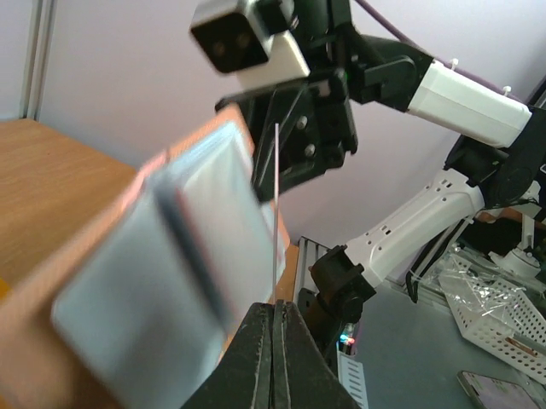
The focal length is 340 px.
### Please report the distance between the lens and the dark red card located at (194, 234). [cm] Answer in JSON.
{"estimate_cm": 13.9}

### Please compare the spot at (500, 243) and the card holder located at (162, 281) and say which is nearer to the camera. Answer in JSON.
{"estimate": "card holder located at (162, 281)"}

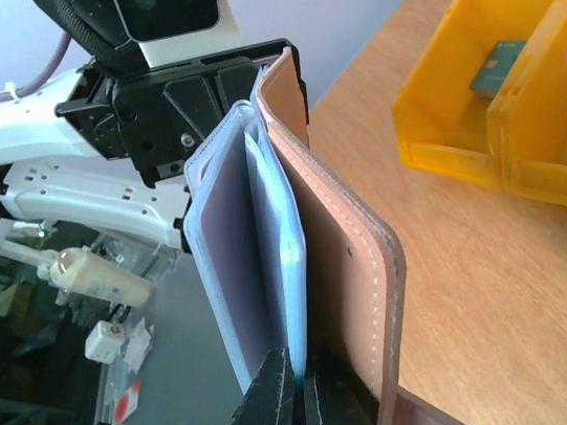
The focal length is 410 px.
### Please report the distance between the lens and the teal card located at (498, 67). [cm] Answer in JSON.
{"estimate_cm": 39.2}

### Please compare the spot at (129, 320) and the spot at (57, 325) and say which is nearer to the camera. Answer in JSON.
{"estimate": "spot at (129, 320)"}

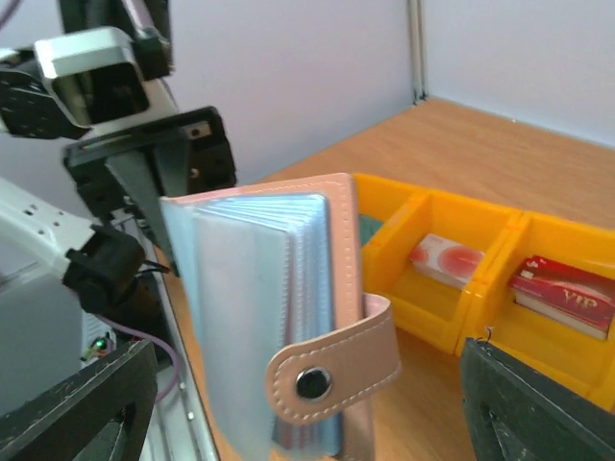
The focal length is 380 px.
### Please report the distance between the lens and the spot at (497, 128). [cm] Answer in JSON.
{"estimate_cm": 71.8}

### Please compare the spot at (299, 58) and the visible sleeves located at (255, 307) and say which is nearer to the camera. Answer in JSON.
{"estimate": "visible sleeves located at (255, 307)"}

